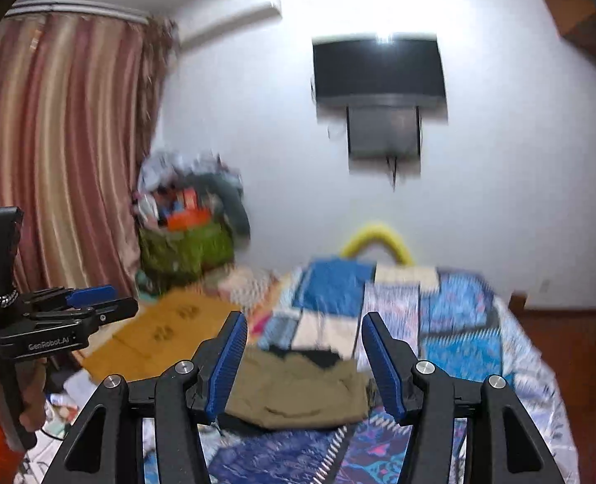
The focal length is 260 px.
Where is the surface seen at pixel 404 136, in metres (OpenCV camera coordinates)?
(0.564, -0.571, 1.208)

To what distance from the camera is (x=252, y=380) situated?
1.504 ft

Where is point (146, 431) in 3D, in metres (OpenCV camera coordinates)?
(-0.316, 0.381, 0.348)

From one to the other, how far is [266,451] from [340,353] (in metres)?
0.35

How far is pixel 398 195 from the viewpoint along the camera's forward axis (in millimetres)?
1385

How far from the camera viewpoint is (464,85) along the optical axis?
103.2cm

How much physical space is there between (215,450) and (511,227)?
5.702 ft

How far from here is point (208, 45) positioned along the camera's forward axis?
1479mm

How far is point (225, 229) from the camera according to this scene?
1.75 metres

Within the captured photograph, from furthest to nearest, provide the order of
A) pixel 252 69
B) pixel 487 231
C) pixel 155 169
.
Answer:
pixel 155 169 > pixel 252 69 > pixel 487 231

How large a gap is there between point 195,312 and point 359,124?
121.5cm

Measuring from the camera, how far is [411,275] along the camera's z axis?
0.77 metres

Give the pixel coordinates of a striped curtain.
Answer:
(61, 155)

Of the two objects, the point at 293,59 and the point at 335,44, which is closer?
the point at 335,44

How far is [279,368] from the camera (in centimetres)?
48.5

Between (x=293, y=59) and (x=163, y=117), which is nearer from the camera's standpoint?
(x=293, y=59)

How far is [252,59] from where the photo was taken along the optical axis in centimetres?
141.9

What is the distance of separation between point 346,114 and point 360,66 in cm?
31.5

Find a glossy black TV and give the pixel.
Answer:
(378, 68)
